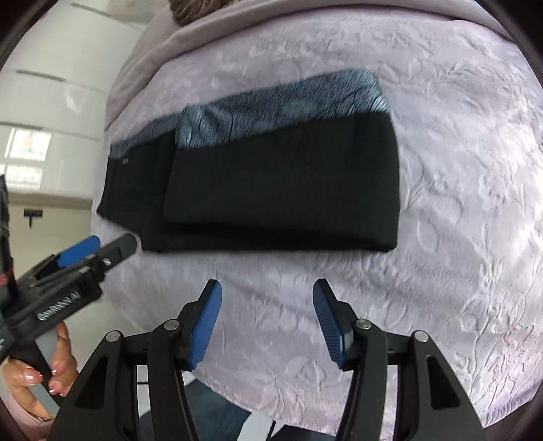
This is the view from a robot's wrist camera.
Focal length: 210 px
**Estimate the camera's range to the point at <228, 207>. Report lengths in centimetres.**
Roughly 16.2 centimetres.

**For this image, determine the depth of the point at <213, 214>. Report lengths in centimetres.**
Roughly 16.7 centimetres.

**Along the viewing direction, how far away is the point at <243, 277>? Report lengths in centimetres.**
Roughly 19.9 centimetres.

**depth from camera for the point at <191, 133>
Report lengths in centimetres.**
Roughly 18.7 centimetres.

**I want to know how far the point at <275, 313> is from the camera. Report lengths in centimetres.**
Roughly 18.7 centimetres.

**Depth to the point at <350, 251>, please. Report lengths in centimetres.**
Roughly 15.5 centimetres.

